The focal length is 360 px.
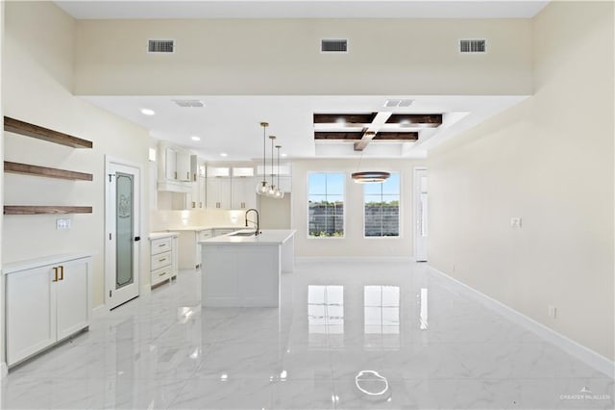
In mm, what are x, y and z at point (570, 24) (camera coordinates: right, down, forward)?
(2529, -1734, 3430)

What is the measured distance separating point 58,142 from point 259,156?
522 centimetres

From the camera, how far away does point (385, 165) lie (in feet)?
29.8

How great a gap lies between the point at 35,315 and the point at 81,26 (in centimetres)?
310

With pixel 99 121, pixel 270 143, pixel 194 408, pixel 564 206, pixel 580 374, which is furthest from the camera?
pixel 270 143

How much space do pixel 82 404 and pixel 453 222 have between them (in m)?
5.68

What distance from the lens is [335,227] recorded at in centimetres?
909

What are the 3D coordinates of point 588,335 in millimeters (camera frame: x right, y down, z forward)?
(2535, 1174, 3215)

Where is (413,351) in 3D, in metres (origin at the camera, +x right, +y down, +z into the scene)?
(1.01, 1.39, 3.38)

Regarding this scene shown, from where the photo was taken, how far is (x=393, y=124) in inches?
230

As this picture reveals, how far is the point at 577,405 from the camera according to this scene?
8.25 ft

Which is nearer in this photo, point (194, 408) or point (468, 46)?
point (194, 408)

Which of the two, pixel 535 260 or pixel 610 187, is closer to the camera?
pixel 610 187

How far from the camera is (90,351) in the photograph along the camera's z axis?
134 inches

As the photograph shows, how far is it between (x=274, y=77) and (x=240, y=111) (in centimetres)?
86

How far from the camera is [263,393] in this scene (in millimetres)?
2654

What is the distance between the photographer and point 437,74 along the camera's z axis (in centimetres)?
396

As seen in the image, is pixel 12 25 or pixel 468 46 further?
pixel 468 46

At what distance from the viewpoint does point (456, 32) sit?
396 centimetres

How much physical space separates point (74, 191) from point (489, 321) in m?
5.11

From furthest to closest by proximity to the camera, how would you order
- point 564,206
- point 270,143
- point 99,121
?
point 270,143 → point 99,121 → point 564,206

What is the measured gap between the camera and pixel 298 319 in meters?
4.37

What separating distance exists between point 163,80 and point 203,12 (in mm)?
846
